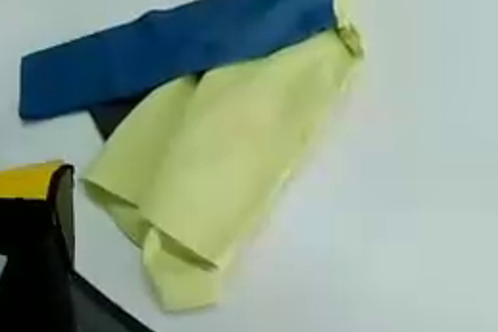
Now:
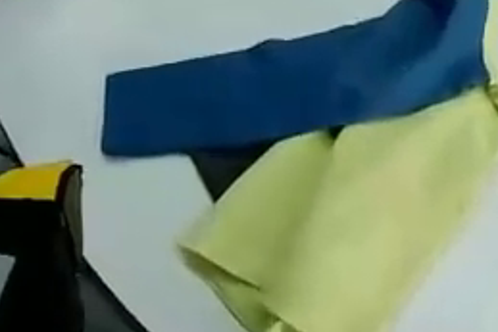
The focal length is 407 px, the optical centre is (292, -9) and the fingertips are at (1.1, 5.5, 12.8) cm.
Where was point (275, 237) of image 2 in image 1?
[152, 164]
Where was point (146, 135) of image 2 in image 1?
[54, 100]
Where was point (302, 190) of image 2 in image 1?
[171, 125]
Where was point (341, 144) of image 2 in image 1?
[202, 85]
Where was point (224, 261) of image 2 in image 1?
[112, 187]
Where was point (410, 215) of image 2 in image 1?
[262, 143]
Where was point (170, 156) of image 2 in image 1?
[73, 113]
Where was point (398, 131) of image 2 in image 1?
[252, 71]
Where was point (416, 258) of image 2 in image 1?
[268, 176]
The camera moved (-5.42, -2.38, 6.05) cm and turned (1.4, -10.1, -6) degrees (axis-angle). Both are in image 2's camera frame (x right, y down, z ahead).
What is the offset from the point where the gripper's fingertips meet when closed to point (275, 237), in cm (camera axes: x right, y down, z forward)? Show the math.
Match in image 1: (152, 164)
Lens distortion: too large to triangulate
Depth by eye ≈ 20.8 cm
Right of the camera ≈ -1.0 cm
Down from the camera ≈ 14.5 cm
From the fingertips = (right, down, depth) - fingertips = (-1.0, 14.5, 20.8) - (1.1, 5.5, 12.8) = (-2.1, 9.0, 8.0) cm
If I closed now, would that point be between the fingertips? no
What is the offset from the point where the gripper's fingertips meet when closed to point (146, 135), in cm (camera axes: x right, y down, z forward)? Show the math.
Match in image 1: (54, 100)
Lens distortion: large, but it mostly cancels out here
Without the rotation = (54, 100) rotated by (-1.4, 10.1, 6) degrees = (132, 81)
Parallax in y = 81 - 135 = -54 px
Pixels from centre = 81 - (-9) = 90 px
Depth = (focal length · move down - pixels from centre · move ahead) / parallax = (407 · (-2.38) - 90 · 6.05) / (-54) = (-968.66 - 544.5) / (-54) = -1513.16 / (-54) = 28.0 cm
Right of the camera ≈ -11.0 cm
Down from the camera ≈ 10.9 cm
From the fingertips = (right, down, depth) - fingertips = (-11.0, 10.9, 28.0) - (1.1, 5.5, 12.8) = (-12.1, 5.4, 15.2) cm
If I closed now, would that point be between the fingertips? no
